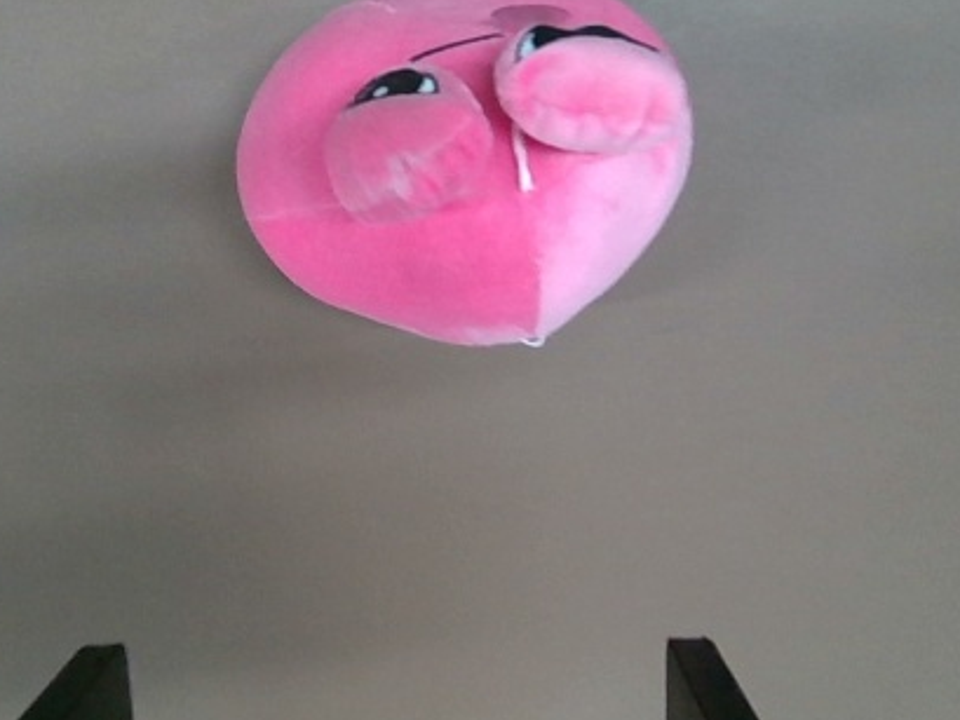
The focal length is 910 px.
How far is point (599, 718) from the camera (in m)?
0.537
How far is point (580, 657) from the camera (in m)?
0.524
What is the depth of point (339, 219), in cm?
32.2
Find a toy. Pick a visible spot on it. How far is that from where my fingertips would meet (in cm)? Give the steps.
Where the fingertips would meet: at (398, 657), depth ~ 16.4 cm
Toy: at (465, 148), depth ~ 25.8 cm
Ahead = object depth - fingertip depth = 25.8 - 16.4 = 9.4 cm
Right of the fingertips ~ 1.3 cm
Down from the fingertips ~ -11.0 cm
Straight-line distance = sqrt(ahead**2 + right**2 + down**2) = sqrt(9.4**2 + 1.3**2 + (-11.0)**2) = 14.5 cm
